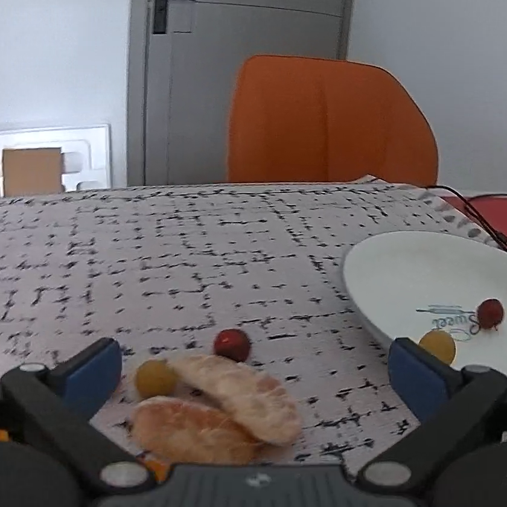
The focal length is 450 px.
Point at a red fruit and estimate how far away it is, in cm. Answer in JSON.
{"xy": [232, 344], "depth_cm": 27.7}
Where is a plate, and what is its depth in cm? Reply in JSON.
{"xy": [410, 284], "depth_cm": 37.5}
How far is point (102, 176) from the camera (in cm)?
168.8
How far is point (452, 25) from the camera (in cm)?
114.4
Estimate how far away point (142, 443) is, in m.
0.22
